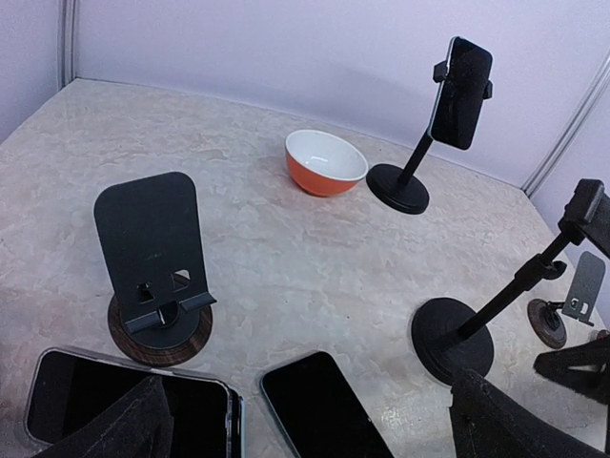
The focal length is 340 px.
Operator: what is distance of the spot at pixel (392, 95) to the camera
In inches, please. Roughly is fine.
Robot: It's 25 in away.
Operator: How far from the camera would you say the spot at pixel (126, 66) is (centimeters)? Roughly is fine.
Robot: I'd say 54 cm.
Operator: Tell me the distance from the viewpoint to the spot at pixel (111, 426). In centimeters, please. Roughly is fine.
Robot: Close to 6 cm.
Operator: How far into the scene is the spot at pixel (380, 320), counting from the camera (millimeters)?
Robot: Approximately 344 mm.
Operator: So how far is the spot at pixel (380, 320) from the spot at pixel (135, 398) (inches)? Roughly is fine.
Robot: Estimated: 12 in.
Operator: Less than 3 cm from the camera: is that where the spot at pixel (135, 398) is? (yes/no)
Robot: no
